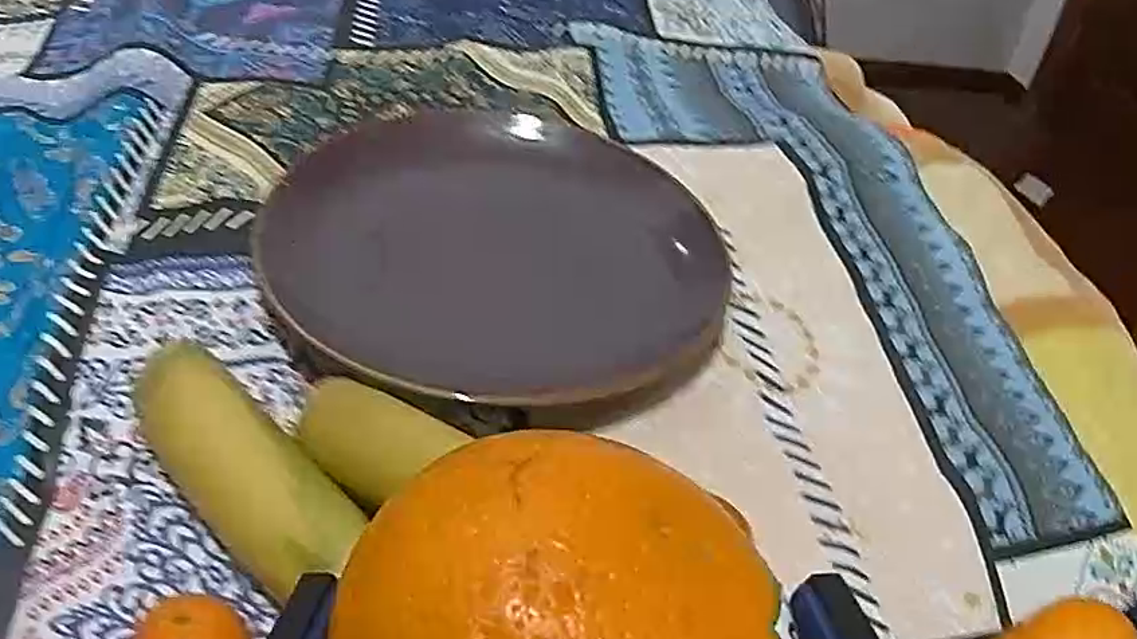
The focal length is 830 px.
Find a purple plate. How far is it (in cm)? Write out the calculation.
Pixel: (443, 251)
Edges: (254, 244), (729, 272)
Size in the image = √((729 − 254)² + (272 − 244)²) = 476 px
True size ≈ 19.4 cm
Depth = focal length × true size ÷ size in the image = 830 × 19.4 ÷ 476 = 33.8 cm
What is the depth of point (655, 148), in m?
0.443
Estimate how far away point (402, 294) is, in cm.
31.9
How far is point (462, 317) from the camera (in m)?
0.315
